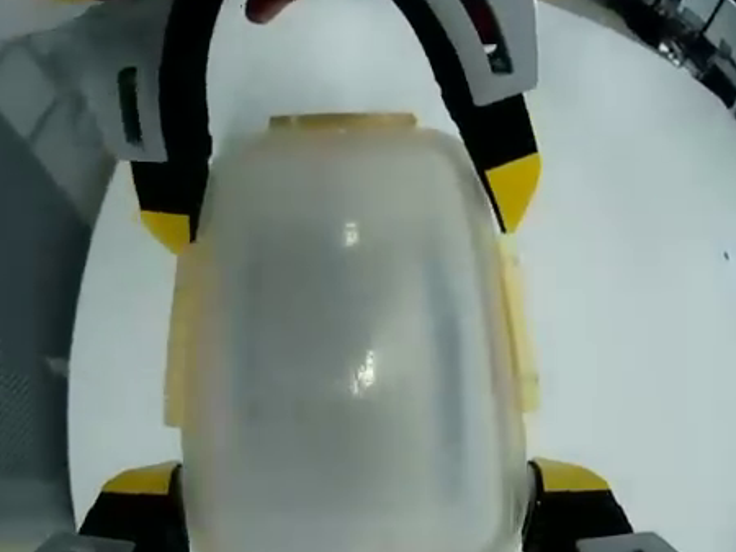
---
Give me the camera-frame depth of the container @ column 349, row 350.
About 137 millimetres.

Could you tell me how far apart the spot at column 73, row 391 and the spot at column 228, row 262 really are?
About 147 millimetres.

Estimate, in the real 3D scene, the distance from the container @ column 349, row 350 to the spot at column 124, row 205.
About 195 millimetres.

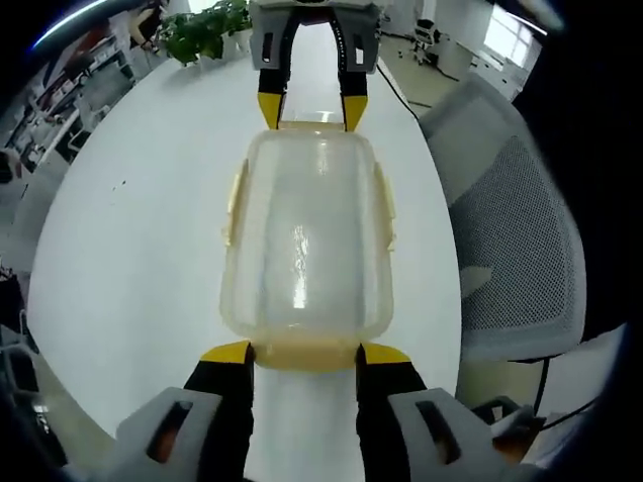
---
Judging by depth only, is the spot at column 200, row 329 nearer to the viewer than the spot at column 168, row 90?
Yes.

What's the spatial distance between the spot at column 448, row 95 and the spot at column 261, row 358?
About 477 millimetres.

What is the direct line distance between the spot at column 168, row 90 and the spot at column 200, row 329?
About 776 millimetres.

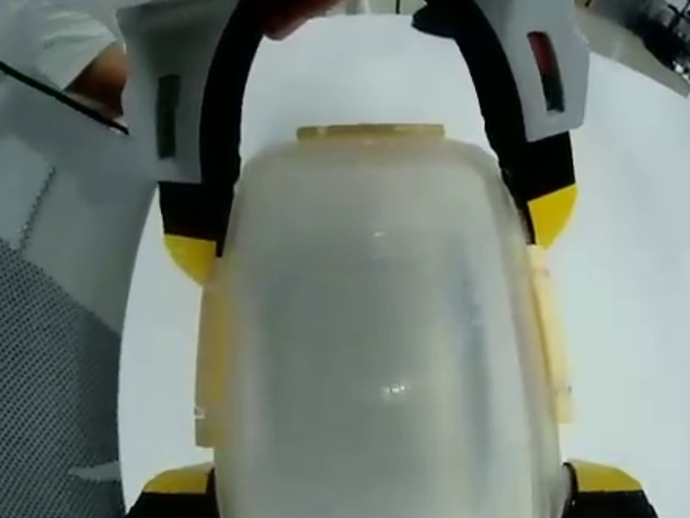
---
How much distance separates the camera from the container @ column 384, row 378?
About 167 millimetres.

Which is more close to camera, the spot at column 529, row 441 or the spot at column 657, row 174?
The spot at column 529, row 441.

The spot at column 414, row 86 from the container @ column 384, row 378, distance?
About 237 millimetres.

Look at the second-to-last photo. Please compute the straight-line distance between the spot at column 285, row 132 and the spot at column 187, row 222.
About 186 millimetres.

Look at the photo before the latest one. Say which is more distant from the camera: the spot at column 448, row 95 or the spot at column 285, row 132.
The spot at column 448, row 95.

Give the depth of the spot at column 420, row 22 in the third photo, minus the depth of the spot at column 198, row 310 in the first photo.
180 millimetres.

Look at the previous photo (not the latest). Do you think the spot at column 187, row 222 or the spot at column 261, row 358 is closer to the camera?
The spot at column 261, row 358.

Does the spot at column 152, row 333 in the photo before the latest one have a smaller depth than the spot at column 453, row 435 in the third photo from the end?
No.

